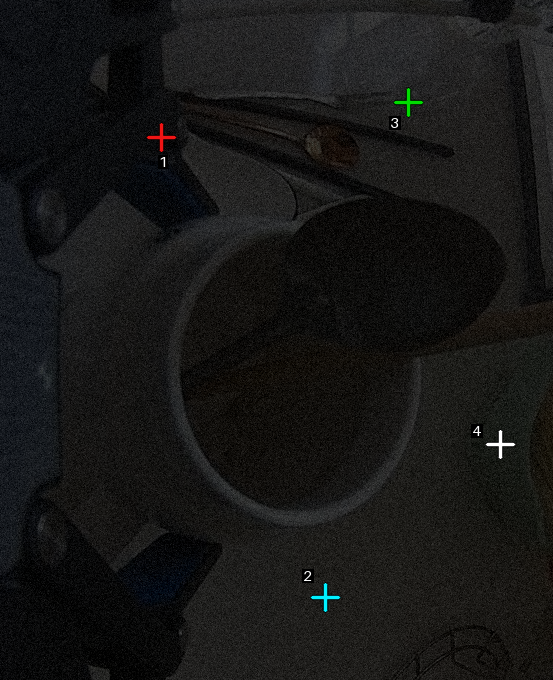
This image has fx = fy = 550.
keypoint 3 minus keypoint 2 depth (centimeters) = 7.4
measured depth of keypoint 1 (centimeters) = 8.7
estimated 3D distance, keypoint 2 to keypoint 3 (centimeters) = 31.2
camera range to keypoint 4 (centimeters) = 29.4
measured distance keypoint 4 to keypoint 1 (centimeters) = 27.2
